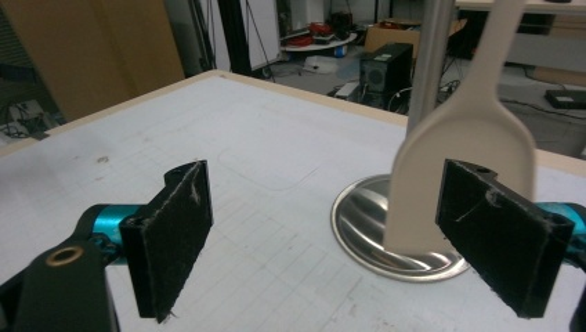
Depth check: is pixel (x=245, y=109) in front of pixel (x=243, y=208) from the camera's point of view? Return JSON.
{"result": false}
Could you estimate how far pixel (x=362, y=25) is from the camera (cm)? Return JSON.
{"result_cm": 313.6}
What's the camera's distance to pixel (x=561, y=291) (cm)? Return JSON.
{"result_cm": 23.7}
